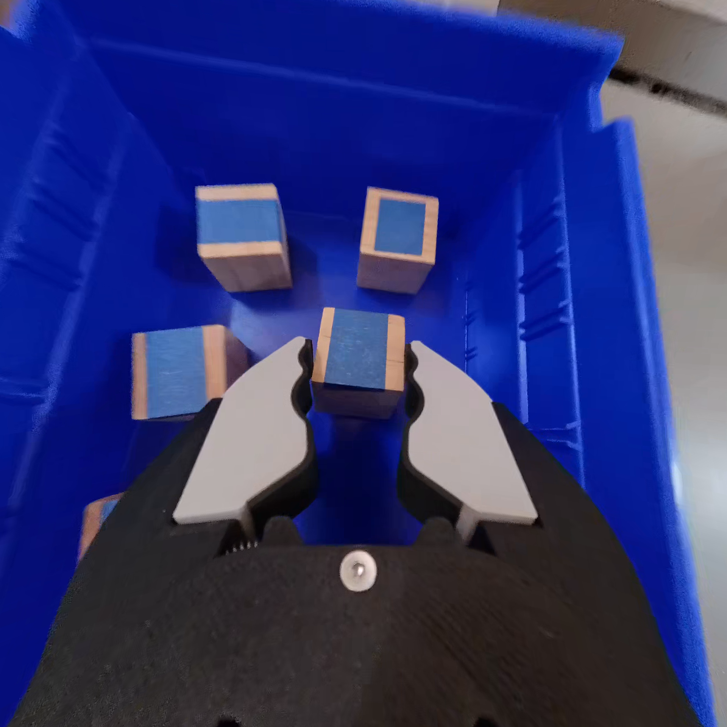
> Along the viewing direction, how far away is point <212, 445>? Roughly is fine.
About 8cm from the camera.
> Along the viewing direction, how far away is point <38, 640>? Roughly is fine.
About 12cm from the camera.
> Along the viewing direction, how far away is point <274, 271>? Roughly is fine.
About 17cm from the camera.
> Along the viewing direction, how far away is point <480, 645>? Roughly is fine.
About 4cm from the camera.
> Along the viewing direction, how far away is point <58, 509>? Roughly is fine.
About 12cm from the camera.
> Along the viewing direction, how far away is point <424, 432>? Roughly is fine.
About 8cm from the camera.
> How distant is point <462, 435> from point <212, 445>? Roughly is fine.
That's roughly 6cm.
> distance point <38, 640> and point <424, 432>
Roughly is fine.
My estimate is 17cm.
